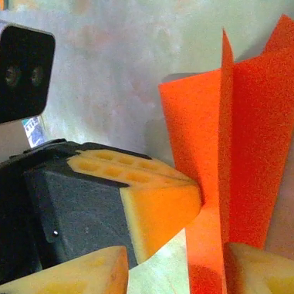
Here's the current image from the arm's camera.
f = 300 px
1. In which direction and by how much should the end effector translate sideways to align with the paper located at 210,133? Tell me briefly.
1.5 cm right, approximately.
2. How much does the wrist need to advance for the fingertips to be even with the paper located at 210,133? Tell me briefly.
4.7 cm from the fingertips.
3. wrist view, how much up or down to line the jaws with the paper located at 210,133? Answer in a sentence.
Offset is 2.2 cm up.
